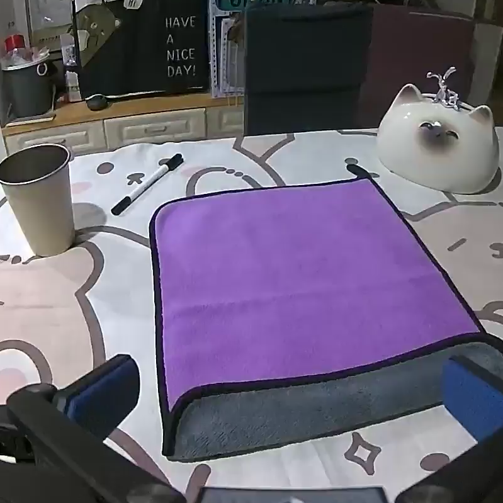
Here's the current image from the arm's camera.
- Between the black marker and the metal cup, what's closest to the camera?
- the metal cup
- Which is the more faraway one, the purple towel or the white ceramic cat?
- the white ceramic cat
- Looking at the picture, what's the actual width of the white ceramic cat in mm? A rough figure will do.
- around 181 mm
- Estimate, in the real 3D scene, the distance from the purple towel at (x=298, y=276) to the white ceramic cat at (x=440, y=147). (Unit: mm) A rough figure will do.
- around 274 mm
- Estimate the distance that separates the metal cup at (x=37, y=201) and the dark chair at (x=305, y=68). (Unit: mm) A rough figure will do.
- around 1003 mm
